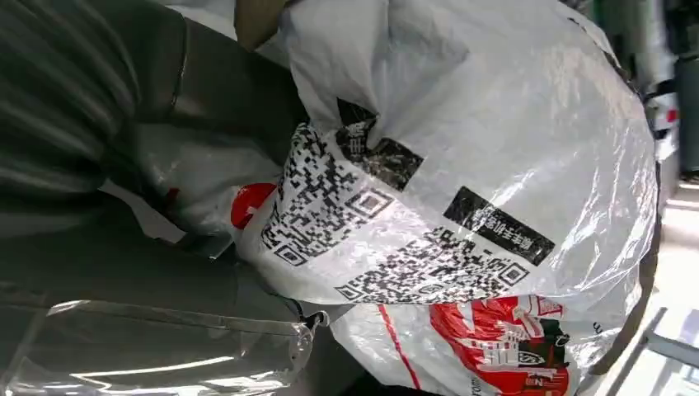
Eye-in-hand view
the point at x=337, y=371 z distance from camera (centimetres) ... 36.0
